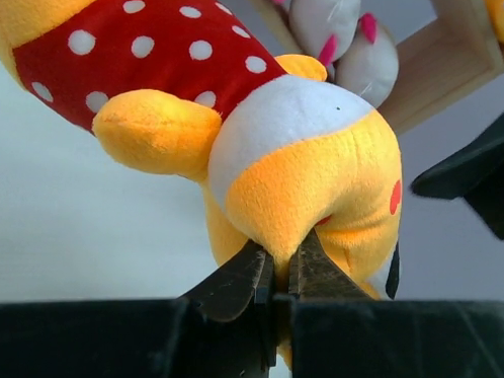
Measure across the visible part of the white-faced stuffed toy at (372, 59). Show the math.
Actual size ≈ 7.2 cm
Endpoints: (349, 47), (397, 74)
Size in pixels = √((397 - 349)² + (74 - 47)²) = 55 px
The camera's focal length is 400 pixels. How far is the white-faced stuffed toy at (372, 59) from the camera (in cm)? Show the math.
Depth = focal length × actual size / size in pixels = 400 × 7.2 / 55 = 52.4 cm
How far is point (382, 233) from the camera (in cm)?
14.2
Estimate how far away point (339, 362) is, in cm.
3.1
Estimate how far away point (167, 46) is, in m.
0.14
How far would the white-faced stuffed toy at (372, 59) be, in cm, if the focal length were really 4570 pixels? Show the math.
Depth = focal length × actual size / size in pixels = 4570 × 7.2 / 55 = 598.3 cm
